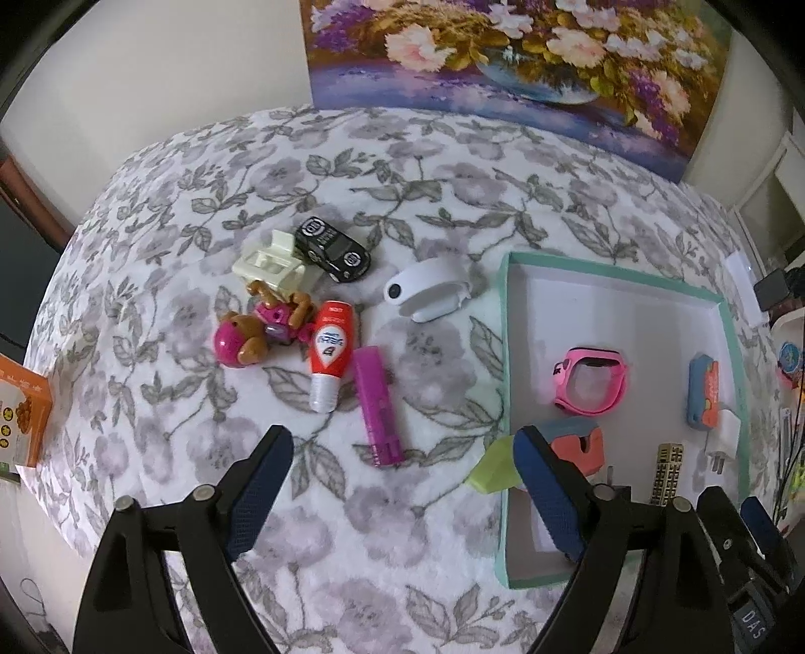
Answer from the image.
[request] Seen from the camera, in which direction would pushing the pink watch sideways first bring it nearer to the purple tube: right or left?
[reply] Left.
[request] If the frame stays fixed, which way must the picture move to put the pink watch in the centre, right or left?
[reply] Left.
